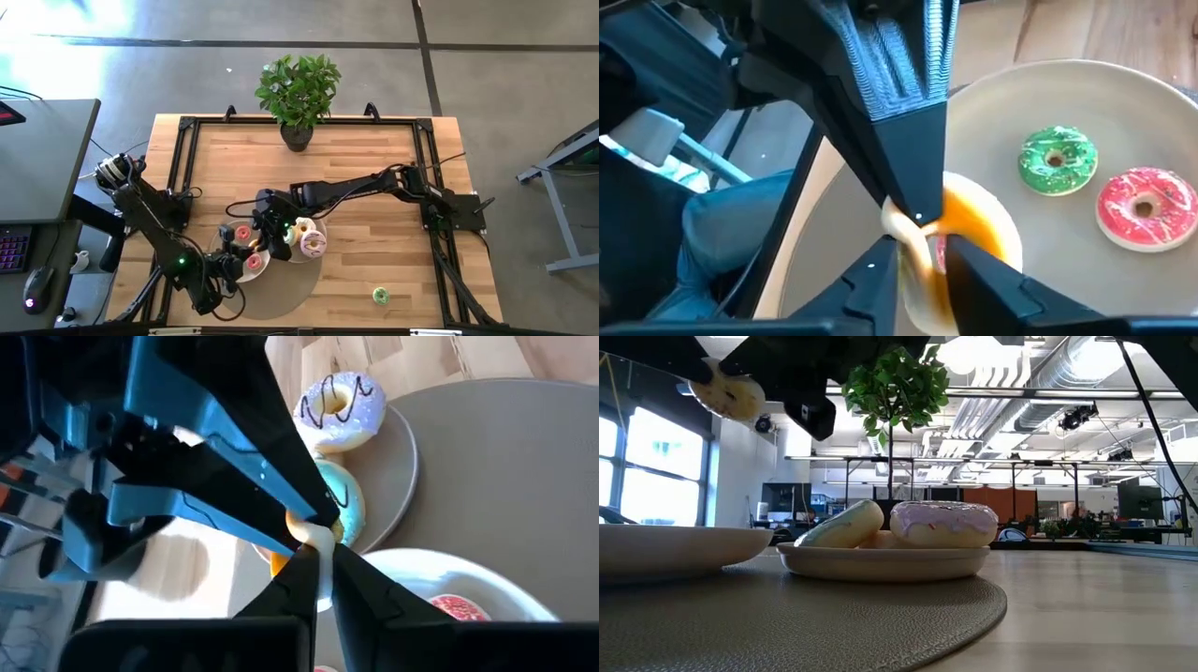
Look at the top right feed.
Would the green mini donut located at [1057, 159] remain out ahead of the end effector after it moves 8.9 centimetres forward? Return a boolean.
true
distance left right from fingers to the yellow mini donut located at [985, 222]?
Best guess: 19 millimetres right.
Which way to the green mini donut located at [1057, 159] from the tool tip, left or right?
Easy: right.
